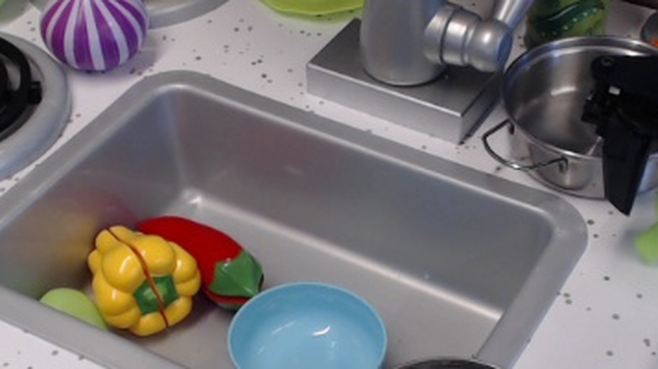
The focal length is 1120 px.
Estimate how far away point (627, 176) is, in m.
0.461
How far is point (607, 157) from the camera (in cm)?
45.8
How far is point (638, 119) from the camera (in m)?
0.443
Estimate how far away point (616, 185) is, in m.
0.469
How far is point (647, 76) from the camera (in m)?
0.437
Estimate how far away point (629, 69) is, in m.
0.439
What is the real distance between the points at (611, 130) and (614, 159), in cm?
1.5
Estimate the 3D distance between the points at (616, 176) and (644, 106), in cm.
3.1
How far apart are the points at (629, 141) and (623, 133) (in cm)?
0.4
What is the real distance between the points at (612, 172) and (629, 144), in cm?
1.9
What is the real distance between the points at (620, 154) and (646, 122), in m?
0.016
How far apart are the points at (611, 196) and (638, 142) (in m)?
0.036
